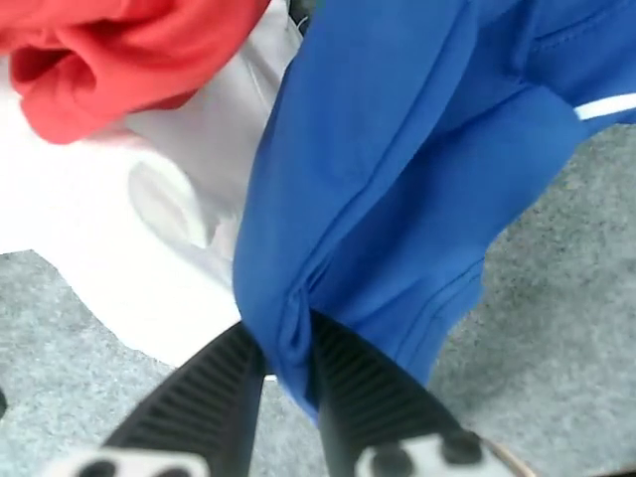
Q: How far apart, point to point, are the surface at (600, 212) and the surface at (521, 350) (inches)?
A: 3.1 inches
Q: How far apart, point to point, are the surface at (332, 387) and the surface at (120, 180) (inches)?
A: 2.9 inches
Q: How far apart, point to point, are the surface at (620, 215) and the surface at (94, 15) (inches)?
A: 9.0 inches
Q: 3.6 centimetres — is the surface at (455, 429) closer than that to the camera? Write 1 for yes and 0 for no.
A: 0
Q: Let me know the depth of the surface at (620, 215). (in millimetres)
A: 214 millimetres
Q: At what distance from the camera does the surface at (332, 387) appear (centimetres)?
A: 9.8 centimetres
